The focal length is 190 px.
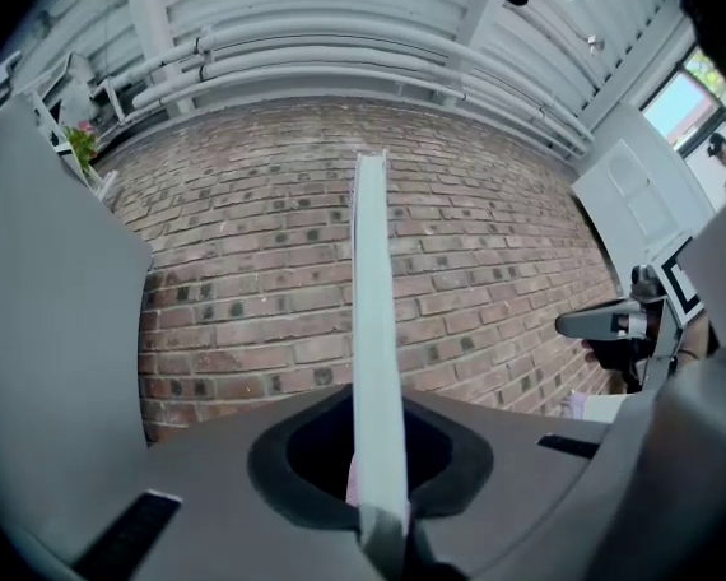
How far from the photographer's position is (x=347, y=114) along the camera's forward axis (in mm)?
759

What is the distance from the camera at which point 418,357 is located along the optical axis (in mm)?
432

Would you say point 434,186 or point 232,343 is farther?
point 434,186

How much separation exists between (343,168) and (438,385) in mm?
722

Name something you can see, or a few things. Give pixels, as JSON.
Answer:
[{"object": "notebook", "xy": [372, 347]}]

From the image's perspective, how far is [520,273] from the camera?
56.7 centimetres

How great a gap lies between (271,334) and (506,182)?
1176 mm

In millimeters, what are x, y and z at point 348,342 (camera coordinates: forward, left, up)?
(423, 33, -116)

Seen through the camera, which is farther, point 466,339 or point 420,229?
point 420,229

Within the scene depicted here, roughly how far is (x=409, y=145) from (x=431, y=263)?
0.591m

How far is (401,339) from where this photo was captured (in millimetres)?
440

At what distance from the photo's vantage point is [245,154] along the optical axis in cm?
58.2

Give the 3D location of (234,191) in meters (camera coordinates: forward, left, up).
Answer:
(0.519, 0.415, 0.319)

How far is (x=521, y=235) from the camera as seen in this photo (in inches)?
25.05

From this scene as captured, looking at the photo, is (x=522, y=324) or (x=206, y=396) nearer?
(x=206, y=396)

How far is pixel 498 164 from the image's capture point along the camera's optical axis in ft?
2.656

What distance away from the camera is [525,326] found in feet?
1.637

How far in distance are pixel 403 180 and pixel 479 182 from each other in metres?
0.387
